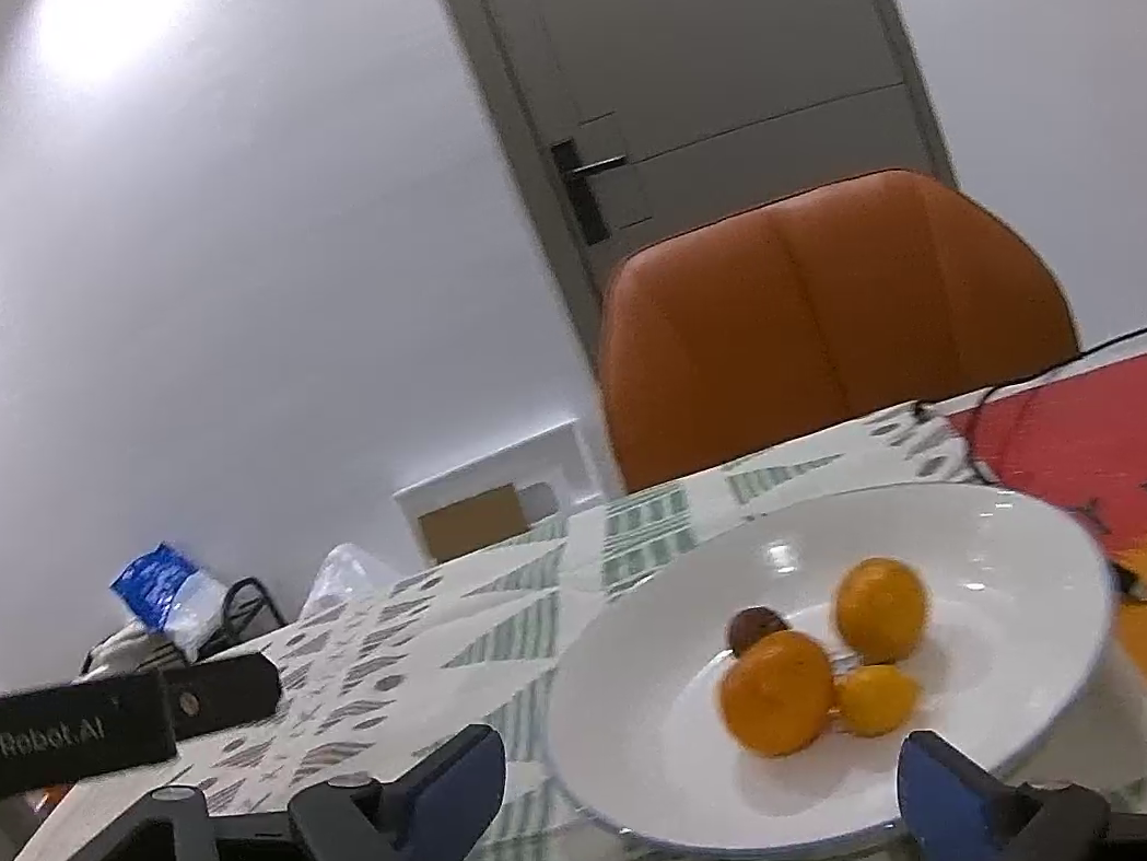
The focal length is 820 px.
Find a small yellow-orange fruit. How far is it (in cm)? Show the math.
Location: (877, 701)
Edge pixels: (835, 701), (917, 701)
Span in pixels = 917 - 835 = 82 px
Physical span: about 2.8 cm
Distance = focal length * physical span / span in pixels = 820 * 2.8 / 82 = 28.0 cm
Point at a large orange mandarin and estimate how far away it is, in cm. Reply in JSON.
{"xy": [776, 691], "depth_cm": 26.2}
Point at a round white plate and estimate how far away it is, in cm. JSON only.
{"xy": [674, 665], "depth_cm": 33.2}
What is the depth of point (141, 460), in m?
1.731
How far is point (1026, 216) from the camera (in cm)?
132.3
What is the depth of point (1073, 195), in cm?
112.0
